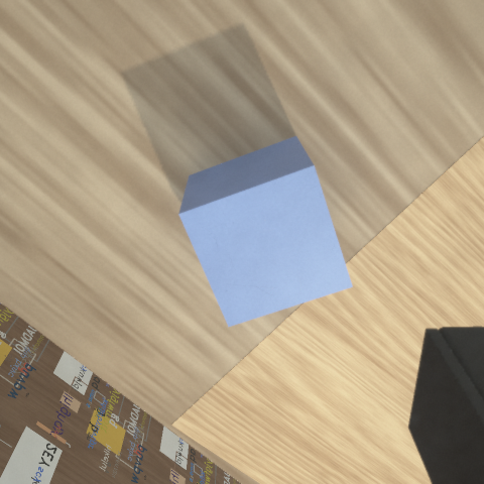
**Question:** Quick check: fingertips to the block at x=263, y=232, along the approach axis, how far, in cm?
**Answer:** It's 6.2 cm.

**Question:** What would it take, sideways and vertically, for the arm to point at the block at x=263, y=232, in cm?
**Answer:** Move 1.9 cm right and 0.4 cm up.

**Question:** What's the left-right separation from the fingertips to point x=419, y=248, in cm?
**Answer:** 8.3 cm right, more or less.

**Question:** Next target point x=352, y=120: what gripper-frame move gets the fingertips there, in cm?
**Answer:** Roughly 5.2 cm right, 2.9 cm up and 10.5 cm forward.

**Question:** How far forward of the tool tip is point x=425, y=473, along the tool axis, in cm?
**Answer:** Point x=425, y=473 is 10.1 cm ahead.

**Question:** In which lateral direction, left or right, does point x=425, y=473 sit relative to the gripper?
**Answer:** Hmm, right.

